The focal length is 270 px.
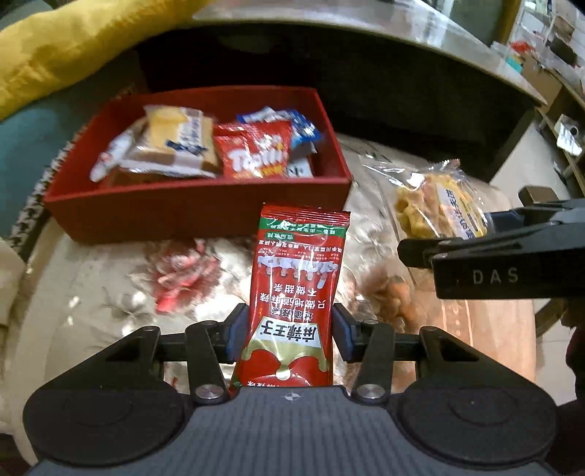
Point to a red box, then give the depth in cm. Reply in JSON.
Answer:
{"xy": [197, 209], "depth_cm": 21.4}

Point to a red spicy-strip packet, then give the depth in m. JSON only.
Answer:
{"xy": [298, 293], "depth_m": 0.155}

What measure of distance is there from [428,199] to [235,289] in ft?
0.542

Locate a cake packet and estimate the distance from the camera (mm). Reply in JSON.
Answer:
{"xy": [176, 147], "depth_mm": 231}

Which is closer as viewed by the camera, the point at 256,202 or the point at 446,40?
the point at 256,202

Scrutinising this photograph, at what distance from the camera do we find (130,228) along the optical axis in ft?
0.727

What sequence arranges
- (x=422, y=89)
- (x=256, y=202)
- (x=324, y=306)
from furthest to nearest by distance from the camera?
1. (x=422, y=89)
2. (x=256, y=202)
3. (x=324, y=306)

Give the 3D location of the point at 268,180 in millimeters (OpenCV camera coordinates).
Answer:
(-17, -50, 201)

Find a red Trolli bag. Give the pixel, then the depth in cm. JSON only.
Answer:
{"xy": [256, 154], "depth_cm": 24.7}

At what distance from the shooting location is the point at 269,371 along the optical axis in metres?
0.131

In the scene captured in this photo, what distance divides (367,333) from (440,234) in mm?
97

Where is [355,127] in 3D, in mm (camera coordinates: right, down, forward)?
(96, -177, 370)

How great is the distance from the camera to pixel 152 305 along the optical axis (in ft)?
0.687

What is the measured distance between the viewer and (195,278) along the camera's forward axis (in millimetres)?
224

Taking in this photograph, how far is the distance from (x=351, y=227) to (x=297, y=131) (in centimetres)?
11.3

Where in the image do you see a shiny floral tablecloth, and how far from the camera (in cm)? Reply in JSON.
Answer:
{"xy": [110, 293], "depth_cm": 20.9}

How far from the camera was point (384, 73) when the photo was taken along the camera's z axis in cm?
28.1

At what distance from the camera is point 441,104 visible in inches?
11.58

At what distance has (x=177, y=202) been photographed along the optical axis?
0.676ft

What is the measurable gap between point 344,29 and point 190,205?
257 mm

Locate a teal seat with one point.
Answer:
(26, 147)

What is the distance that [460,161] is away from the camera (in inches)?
14.21

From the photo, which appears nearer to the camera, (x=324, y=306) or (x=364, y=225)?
(x=324, y=306)
